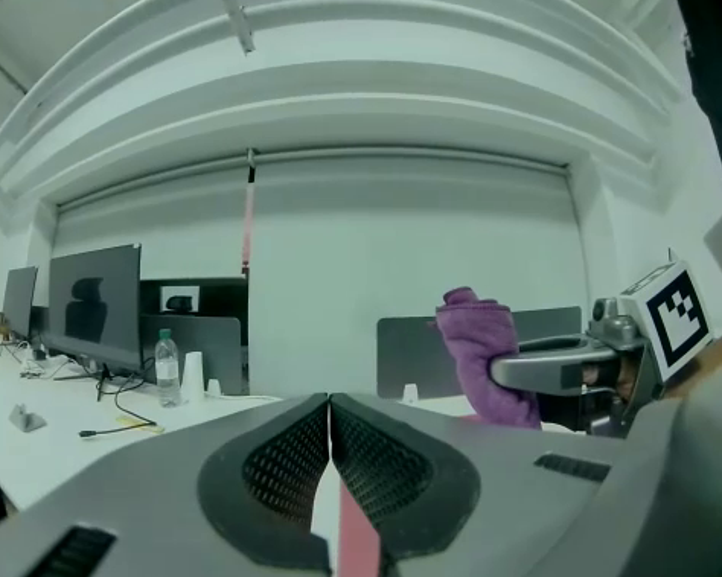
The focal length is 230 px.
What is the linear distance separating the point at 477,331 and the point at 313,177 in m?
0.975

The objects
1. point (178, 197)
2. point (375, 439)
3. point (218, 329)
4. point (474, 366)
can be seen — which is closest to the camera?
point (375, 439)

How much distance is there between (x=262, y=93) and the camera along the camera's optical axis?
0.754 meters

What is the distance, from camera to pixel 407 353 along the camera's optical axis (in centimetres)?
64.5

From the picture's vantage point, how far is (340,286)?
91.8 cm

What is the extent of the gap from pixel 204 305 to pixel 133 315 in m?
0.453

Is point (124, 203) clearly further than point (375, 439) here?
Yes

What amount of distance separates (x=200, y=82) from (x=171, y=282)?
0.923m

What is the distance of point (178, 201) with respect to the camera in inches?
34.99

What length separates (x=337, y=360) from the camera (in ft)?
2.931

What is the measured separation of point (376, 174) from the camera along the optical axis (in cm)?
97.0

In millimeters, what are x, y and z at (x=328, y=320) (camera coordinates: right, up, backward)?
(-129, -128, -903)

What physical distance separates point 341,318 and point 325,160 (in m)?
0.715

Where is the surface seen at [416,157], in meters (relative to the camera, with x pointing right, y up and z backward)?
(0.273, 0.606, -0.990)

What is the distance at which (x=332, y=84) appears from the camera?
0.778 m

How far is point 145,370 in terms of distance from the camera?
555mm

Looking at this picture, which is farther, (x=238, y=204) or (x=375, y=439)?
(x=238, y=204)

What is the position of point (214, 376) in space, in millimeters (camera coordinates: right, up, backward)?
(-437, -275, -586)

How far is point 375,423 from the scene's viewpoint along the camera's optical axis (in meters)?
0.074

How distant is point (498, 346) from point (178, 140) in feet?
4.156

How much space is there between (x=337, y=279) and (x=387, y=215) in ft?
1.139

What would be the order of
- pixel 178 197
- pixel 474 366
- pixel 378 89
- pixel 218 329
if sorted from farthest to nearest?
pixel 178 197
pixel 378 89
pixel 218 329
pixel 474 366

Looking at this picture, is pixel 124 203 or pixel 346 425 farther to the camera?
pixel 124 203
